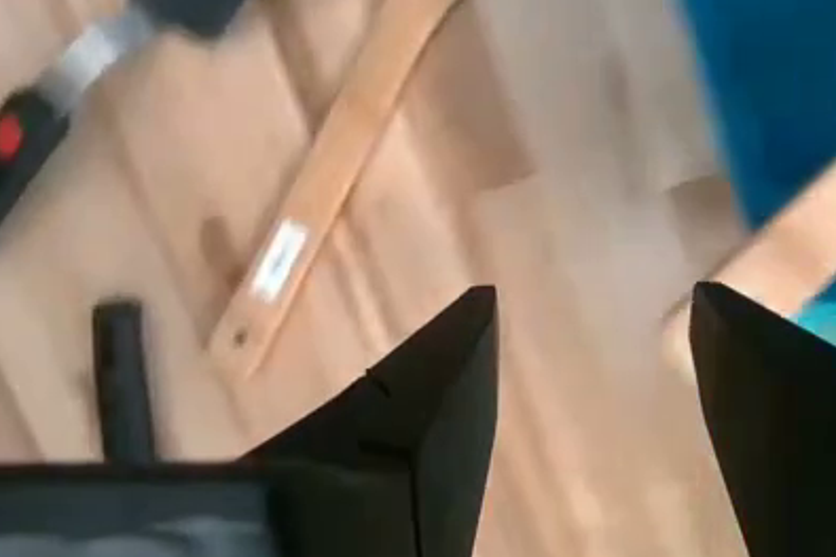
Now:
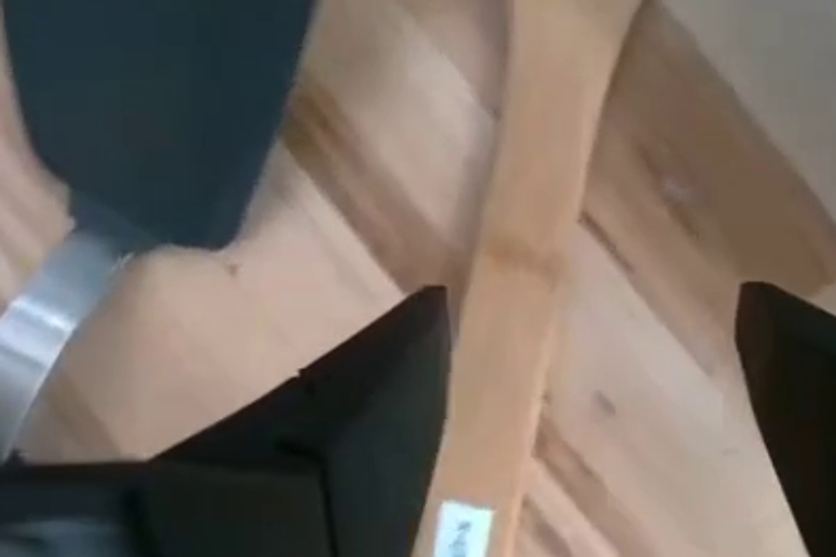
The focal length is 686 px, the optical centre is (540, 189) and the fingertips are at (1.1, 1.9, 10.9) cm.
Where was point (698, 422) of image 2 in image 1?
[425, 228]
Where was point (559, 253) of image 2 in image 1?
[381, 112]
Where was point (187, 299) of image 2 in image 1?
[182, 66]
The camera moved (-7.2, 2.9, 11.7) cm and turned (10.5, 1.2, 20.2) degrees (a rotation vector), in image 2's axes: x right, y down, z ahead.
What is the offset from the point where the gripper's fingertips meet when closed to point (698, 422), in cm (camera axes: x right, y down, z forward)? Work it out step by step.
Match in image 1: (425, 228)
Lens distortion: small
With the camera's turn undone = (425, 228) rotated by (-10.5, -1.2, -20.2) degrees = (450, 397)
Shift in x = 450 − 698 = -248 px
Pixels from centre = 450 − 540 = -90 px
Depth = (focal length × move right − pixels from centre × move ahead) / shift = (686 × (-7.2) − (-90) × 11.7) / (-248) = (-4939.2 − (-1053)) / (-248) = -3886.2 / (-248) = 15.7 cm
Right of the camera = (x − centre x) × depth / focal length = (698 − 540) × 15.7 / 686 = 3.6 cm
Down from the camera = (y − centre y) × depth / focal length = (422 − 189) × 15.7 / 686 = 5.3 cm
From the fingertips = (right, down, depth) − fingertips = (3.6, 5.3, 15.7) − (1.1, 1.9, 10.9) = (2.5, 3.4, 4.8) cm
Would closing now pinch that exact spot? no
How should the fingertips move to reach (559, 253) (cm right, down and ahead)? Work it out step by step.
Match in image 1: (381, 112)
Lens distortion: small
With the camera's turn undone = (381, 112) rotated by (-10.5, -1.2, -20.2) degrees = (371, 298)
Shift in x = 371 − 559 = -188 px
Pixels from centre = 371 − 540 = -169 px
Depth = (focal length × move right − pixels from centre × move ahead) / shift = (686 × (-7.2) − (-169) × 11.7) / (-188) = (-4939.2 − (-1977.3)) / (-188) = -2961.9 / (-188) = 15.8 cm
Right of the camera = (x − centre x) × depth / focal length = (559 − 540) × 15.8 / 686 = 0.4 cm
Down from the camera = (y − centre y) × depth / focal length = (253 − 189) × 15.8 / 686 = 1.5 cm
From the fingertips = (right, down, depth) − fingertips = (0.4, 1.5, 15.8) − (1.1, 1.9, 10.9) = (-0.7, -0.4, 4.9) cm
Would closing now pinch that exact spot? no
